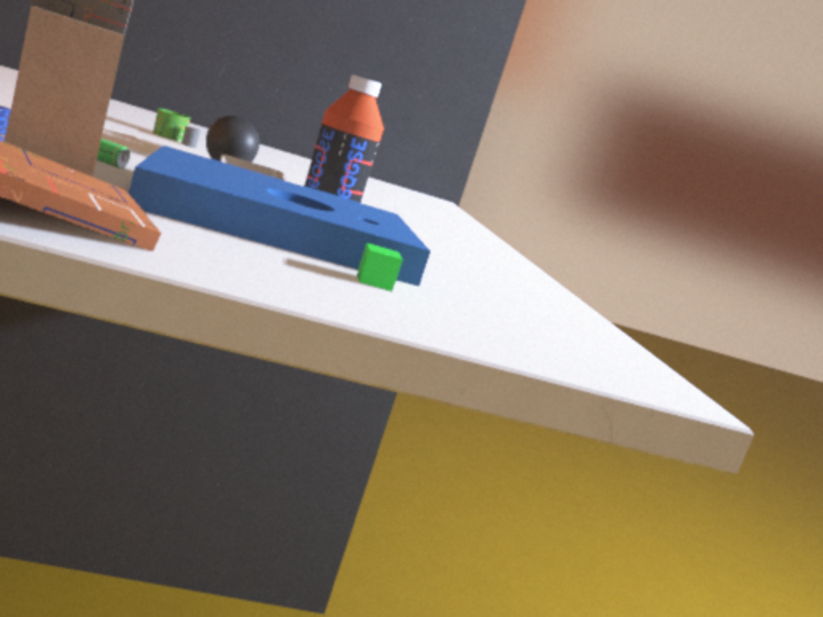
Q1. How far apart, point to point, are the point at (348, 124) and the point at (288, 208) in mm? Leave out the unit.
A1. 252

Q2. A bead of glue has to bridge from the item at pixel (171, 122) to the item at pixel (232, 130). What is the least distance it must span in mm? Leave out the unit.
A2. 105

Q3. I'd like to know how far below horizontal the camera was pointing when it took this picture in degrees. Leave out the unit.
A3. 13

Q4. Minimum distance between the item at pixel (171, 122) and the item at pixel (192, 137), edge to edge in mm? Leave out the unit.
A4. 9

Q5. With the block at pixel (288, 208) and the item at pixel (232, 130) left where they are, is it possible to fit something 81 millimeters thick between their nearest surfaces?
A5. Yes.

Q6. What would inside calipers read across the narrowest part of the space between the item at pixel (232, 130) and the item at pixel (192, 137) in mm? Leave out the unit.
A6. 79

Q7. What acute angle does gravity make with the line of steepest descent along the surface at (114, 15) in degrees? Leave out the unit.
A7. 39

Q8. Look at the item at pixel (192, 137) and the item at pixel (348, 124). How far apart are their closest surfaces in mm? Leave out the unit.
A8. 197

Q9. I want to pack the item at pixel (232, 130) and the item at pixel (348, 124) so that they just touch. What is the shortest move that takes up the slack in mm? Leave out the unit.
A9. 72

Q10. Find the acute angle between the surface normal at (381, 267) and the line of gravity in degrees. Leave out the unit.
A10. 90

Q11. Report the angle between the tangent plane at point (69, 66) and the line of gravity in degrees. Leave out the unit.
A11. 0

